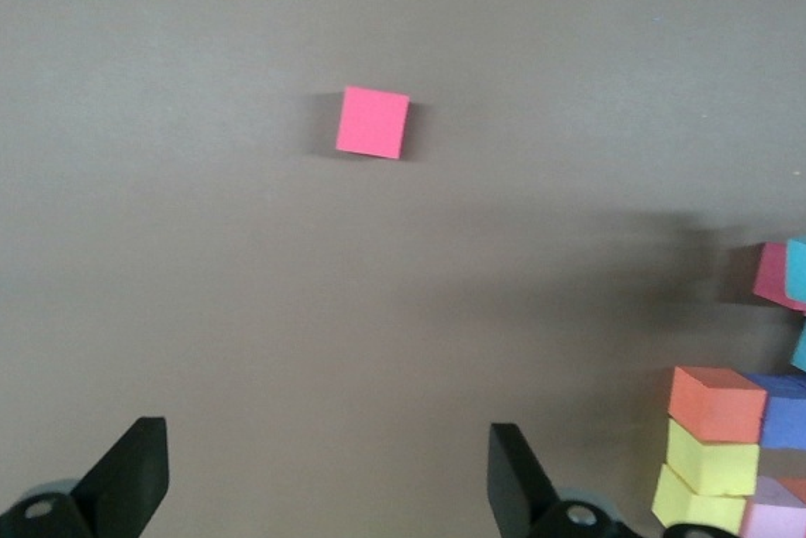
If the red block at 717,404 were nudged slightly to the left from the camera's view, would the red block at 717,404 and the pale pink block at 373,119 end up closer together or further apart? Closer together
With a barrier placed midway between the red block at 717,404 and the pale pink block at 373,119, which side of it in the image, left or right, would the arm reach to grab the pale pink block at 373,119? Left
